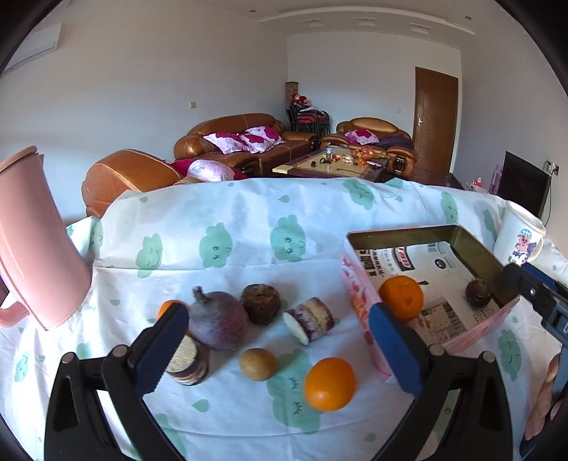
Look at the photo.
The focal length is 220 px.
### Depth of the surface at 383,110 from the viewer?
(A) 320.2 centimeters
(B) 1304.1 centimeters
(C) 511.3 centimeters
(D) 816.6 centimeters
(A)

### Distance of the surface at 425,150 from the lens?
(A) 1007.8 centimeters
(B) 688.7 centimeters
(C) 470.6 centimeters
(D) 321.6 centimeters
(D)

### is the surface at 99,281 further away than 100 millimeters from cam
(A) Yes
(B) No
(A)

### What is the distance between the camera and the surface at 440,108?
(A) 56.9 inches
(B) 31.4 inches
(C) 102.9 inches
(C)

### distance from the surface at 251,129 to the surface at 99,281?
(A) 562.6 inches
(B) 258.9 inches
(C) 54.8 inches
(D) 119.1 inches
(D)

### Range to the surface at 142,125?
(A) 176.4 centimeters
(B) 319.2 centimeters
(A)

